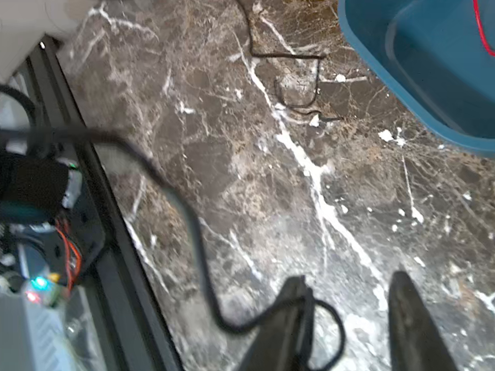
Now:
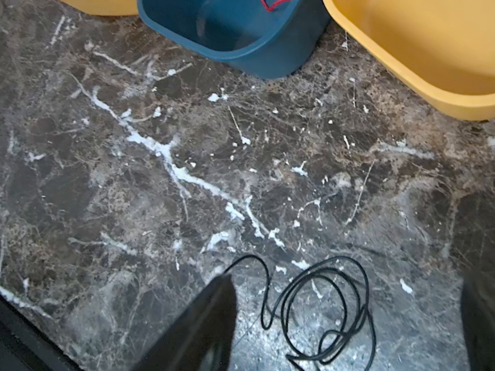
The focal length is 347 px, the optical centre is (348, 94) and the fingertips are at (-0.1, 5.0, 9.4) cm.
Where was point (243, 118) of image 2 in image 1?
[419, 182]
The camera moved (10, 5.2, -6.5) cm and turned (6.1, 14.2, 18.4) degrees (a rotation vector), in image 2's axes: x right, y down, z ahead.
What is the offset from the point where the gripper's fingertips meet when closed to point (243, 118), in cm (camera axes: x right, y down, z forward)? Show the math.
Same point in image 1: (419, 182)
Lens distortion: small
Corrected for the turn = (419, 182) rotated by (-6.1, -14.2, -18.4) degrees = (364, 205)
Shift in x = 364 − 243 = 121 px
Pixels from centre = 364 − 348 = 16 px
Depth = (focal length × move right − pixels from centre × move ahead) / shift = (347 × 10 − 16 × (-6.5)) / 121 = (3470 − (-104)) / 121 = 3574 / 121 = 29.5 cm
Right of the camera = (x − centre x) × depth / focal length = (243 − 348) × 29.5 / 347 = -8.9 cm
Down from the camera = (y − centre y) × depth / focal length = (118 − 94) × 29.5 / 347 = 2.0 cm
From the fingertips = (right, down, depth) − fingertips = (-8.9, 2.0, 29.5) − (-0.1, 5.0, 9.4) = (-8.8, -3.0, 20.1) cm
Would closing now pinch that exact spot? no
